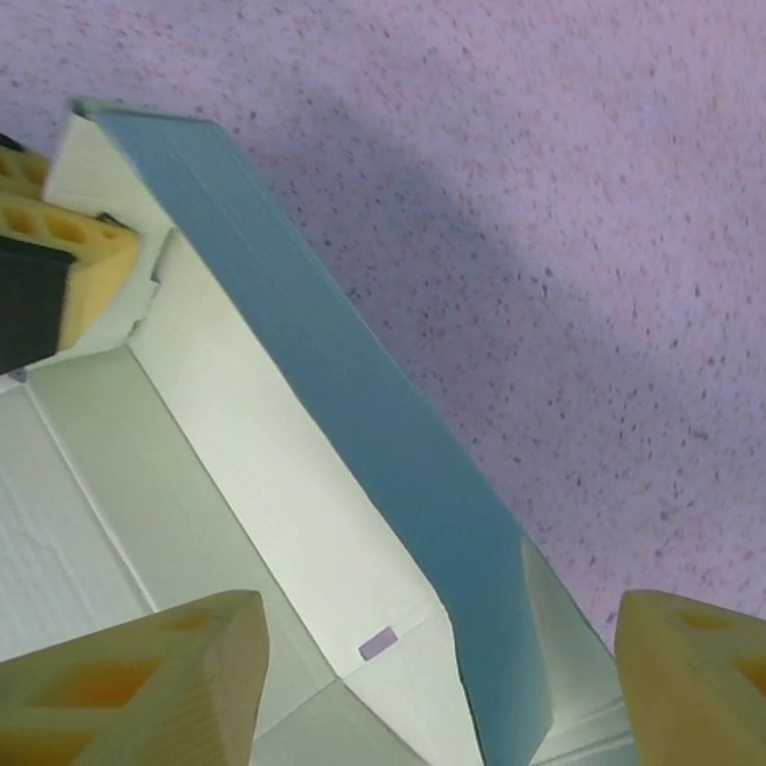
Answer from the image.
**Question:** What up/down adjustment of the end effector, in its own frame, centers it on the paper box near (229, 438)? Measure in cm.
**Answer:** down: 3.8 centimeters

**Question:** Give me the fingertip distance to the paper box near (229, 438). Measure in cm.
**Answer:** approximately 14.3 centimeters

